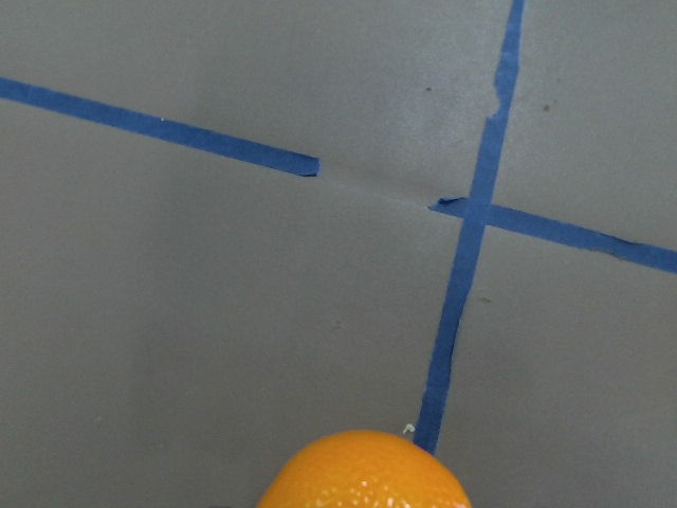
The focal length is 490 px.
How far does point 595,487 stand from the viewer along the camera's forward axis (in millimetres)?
192

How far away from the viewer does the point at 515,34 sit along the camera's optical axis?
23.3cm

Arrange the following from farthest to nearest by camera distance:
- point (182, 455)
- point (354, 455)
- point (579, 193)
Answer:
point (579, 193)
point (182, 455)
point (354, 455)

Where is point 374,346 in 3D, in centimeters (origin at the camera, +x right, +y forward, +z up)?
(1.5, 20.2, -3.9)

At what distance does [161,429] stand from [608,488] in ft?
0.58

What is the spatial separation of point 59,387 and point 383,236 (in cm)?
14.7

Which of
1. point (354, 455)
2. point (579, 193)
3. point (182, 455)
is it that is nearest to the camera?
point (354, 455)

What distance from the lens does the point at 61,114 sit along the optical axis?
22.2 cm

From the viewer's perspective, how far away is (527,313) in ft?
0.67

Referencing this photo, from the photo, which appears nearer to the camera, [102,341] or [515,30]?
[102,341]

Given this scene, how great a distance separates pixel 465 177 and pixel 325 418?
0.12m

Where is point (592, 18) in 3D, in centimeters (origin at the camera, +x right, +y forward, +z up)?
(12.2, 23.5, 11.3)

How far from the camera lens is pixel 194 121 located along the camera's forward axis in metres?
0.22

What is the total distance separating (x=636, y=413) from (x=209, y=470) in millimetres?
172

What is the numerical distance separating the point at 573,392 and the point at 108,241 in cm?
20.4

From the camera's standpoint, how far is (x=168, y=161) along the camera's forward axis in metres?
0.22

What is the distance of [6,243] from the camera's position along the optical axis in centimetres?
21.0

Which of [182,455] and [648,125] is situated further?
[648,125]

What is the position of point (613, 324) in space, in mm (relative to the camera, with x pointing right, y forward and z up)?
(114, 205, -30)

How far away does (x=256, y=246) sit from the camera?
21.0cm

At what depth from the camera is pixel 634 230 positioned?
0.21m

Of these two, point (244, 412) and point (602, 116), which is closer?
point (244, 412)

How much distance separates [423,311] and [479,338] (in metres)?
0.03
